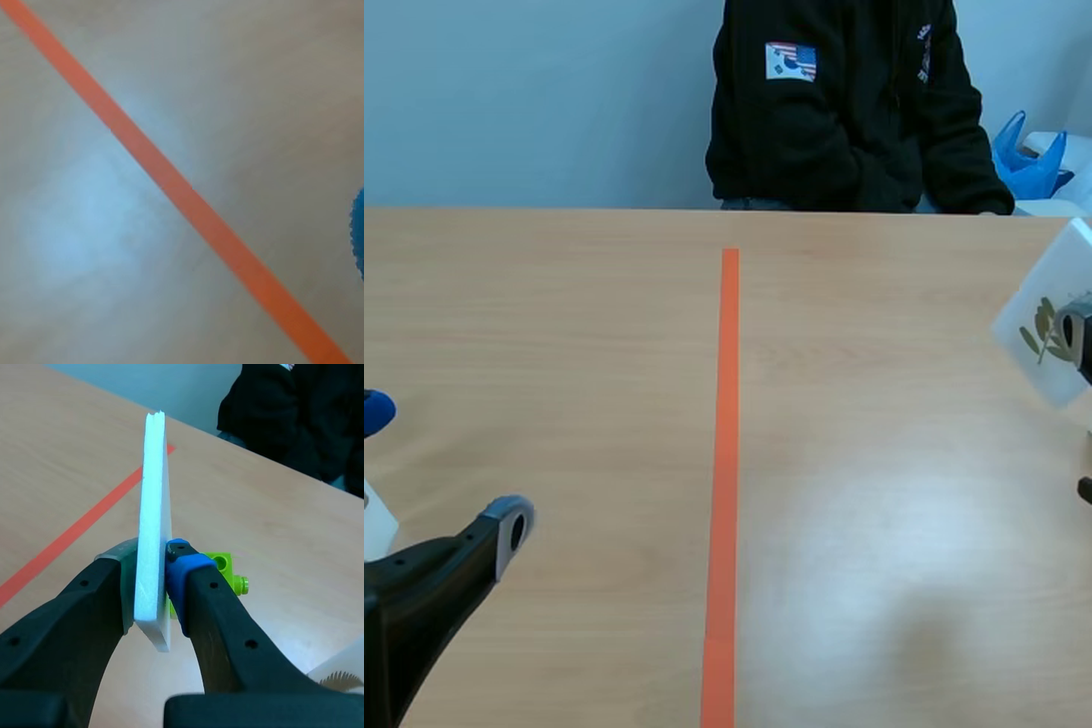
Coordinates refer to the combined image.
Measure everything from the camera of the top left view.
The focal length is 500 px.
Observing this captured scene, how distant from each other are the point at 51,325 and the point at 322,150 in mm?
233

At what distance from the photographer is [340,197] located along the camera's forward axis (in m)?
0.369

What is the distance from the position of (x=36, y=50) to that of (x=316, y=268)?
270 mm

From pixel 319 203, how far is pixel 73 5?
266 mm

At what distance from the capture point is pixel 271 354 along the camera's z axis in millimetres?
299

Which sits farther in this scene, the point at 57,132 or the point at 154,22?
the point at 154,22

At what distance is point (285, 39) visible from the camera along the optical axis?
450 millimetres

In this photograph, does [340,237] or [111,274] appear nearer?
[111,274]

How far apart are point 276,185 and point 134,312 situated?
138 mm

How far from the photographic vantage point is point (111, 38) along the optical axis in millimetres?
419

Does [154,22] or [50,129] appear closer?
[50,129]

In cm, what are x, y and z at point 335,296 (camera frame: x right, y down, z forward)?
(9.4, 7.1, 32.6)

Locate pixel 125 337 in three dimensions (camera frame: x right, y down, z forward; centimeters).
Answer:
(-3.3, 9.1, 28.9)

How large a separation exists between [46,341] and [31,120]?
0.163 m

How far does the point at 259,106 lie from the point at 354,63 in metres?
0.106

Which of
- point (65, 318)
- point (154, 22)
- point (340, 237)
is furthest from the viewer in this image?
point (154, 22)

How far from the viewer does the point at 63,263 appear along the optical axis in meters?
0.306

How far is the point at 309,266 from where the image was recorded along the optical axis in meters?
0.334

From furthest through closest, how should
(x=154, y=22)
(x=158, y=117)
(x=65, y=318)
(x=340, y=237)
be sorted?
(x=154, y=22)
(x=158, y=117)
(x=340, y=237)
(x=65, y=318)

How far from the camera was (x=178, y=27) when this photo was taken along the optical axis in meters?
0.439

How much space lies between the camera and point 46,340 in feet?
0.919

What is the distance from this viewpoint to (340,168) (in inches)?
15.05

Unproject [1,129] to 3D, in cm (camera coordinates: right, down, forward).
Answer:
(-13.2, -3.9, 35.3)
